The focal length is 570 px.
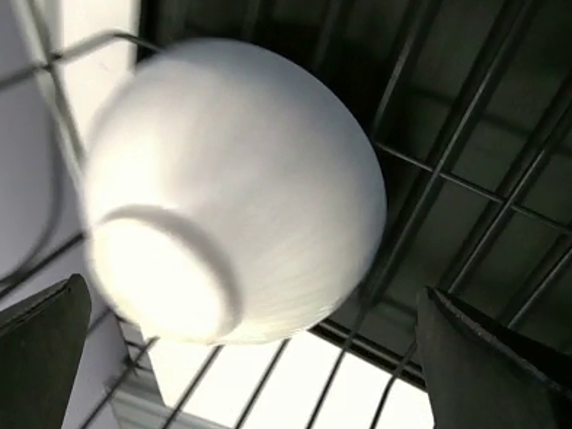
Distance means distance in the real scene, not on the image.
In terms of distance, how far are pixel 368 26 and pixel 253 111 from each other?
6.6cm

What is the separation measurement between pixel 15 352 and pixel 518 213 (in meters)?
0.193

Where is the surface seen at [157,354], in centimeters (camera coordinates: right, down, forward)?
(-10.2, 11.2, 44.9)

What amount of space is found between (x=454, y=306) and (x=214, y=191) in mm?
79

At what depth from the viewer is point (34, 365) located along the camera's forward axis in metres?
0.112

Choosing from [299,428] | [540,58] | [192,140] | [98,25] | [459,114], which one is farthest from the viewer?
[299,428]

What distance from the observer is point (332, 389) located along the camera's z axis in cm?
38.2

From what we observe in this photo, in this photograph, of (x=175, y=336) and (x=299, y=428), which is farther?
(x=299, y=428)

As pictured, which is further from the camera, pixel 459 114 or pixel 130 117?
pixel 459 114

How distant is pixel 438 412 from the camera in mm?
129

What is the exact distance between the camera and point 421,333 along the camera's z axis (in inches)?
5.69

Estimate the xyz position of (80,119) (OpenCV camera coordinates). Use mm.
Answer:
(-118, -54, 327)

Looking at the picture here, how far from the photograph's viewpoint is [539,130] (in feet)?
0.690

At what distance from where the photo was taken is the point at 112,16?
265 mm

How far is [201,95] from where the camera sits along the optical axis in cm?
17.9

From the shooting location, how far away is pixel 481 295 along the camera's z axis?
25.6 centimetres

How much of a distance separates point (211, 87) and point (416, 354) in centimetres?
16.9

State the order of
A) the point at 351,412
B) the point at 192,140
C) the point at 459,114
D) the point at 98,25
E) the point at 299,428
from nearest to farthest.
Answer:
the point at 192,140
the point at 459,114
the point at 98,25
the point at 351,412
the point at 299,428

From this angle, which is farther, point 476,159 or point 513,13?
point 476,159

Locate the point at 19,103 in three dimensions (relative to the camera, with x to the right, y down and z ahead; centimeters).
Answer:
(-17.1, -7.1, 36.3)

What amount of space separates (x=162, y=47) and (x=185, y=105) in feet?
0.265

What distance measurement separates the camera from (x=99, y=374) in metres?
0.494

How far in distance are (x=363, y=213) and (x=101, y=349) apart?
14.29 inches
